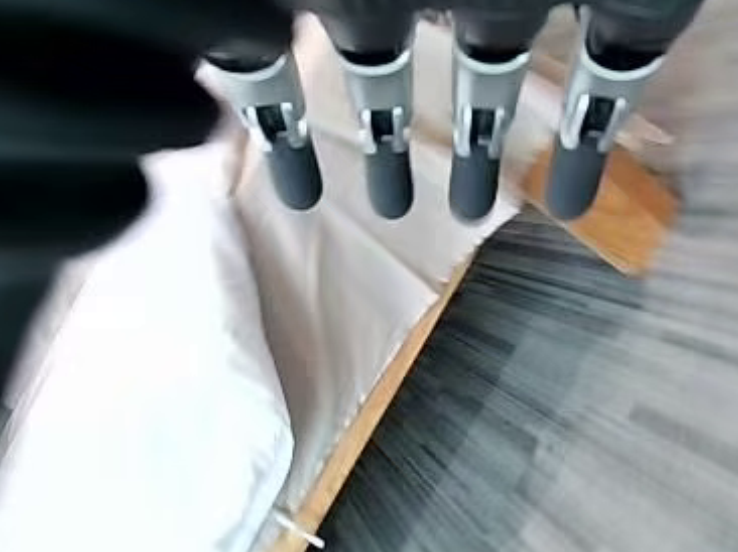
Which is the more faraway one, pixel <85, 194> or pixel <212, 31>?
Answer: Pixel <85, 194>
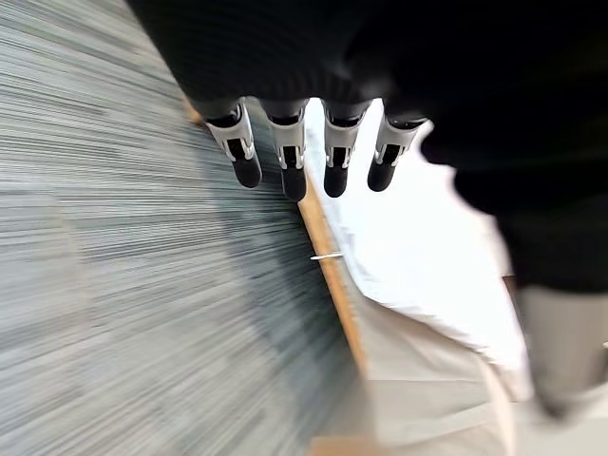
Which is the more faraway one, pixel <90, 122> or pixel <554, 393>?
Answer: Pixel <90, 122>
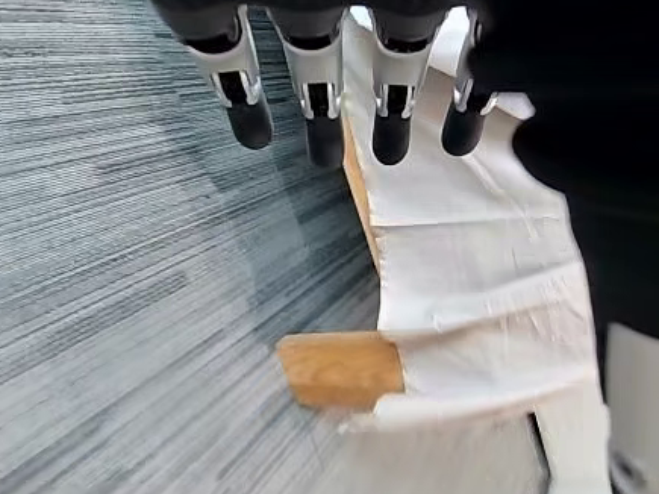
Which is the more faraway one, pixel <271, 97> or pixel <118, 381>?
Answer: Pixel <271, 97>
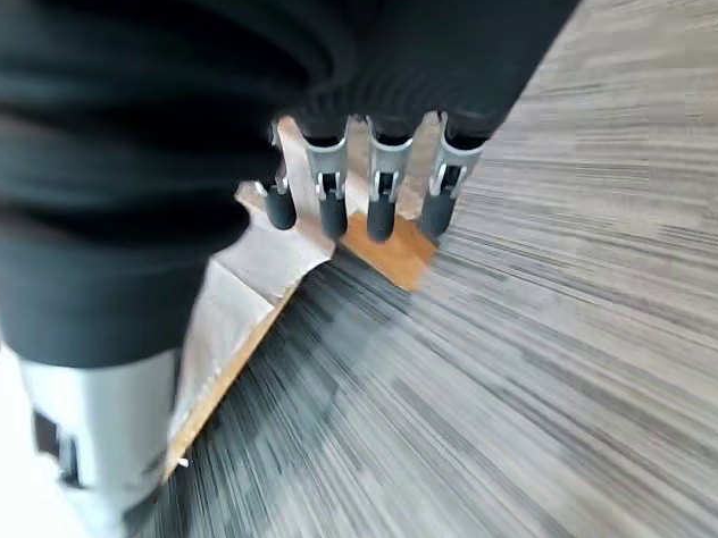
Which is the more faraway one, pixel <155, 498> or pixel <548, 44>?
Answer: Pixel <155, 498>
